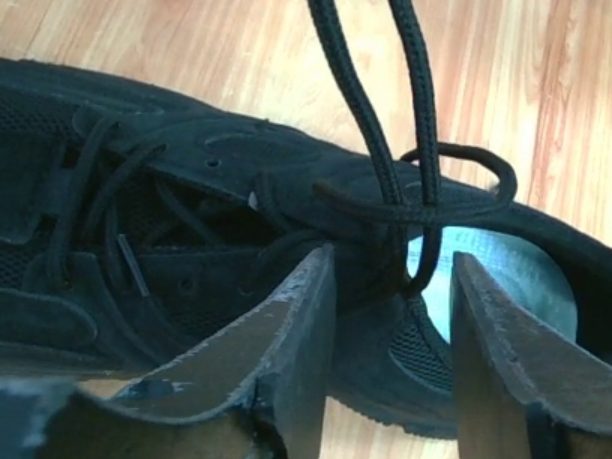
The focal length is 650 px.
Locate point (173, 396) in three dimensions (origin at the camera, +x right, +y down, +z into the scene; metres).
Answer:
(-0.014, 0.018, 0.074)

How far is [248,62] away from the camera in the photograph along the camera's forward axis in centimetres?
28.1

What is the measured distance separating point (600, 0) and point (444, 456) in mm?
279

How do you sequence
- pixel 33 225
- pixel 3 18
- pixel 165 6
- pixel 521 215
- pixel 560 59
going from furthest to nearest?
pixel 560 59 > pixel 165 6 > pixel 3 18 > pixel 521 215 > pixel 33 225

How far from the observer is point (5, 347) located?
0.190 m

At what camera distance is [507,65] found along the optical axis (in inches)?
13.05

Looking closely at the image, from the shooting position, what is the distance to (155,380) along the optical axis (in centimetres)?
8.2

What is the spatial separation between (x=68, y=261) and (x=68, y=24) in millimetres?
126

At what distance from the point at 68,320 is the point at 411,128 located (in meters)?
0.182

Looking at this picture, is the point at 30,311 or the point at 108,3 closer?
the point at 30,311

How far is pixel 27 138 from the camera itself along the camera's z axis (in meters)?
0.178

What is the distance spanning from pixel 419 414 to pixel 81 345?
0.107 m

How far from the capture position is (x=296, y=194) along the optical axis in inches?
6.82

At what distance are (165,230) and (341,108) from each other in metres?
0.138

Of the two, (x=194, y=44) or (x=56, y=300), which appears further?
(x=194, y=44)

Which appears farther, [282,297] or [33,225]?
[33,225]

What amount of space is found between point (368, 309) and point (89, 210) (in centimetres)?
7.6

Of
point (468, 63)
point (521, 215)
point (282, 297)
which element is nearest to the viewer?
point (282, 297)

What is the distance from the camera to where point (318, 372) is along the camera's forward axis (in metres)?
0.141

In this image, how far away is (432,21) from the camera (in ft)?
1.047

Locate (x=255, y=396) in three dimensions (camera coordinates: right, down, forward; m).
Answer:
(-0.006, 0.019, 0.079)

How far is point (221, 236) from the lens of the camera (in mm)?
177

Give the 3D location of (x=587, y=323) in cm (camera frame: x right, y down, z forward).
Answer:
(9.9, 3.3, 22.1)
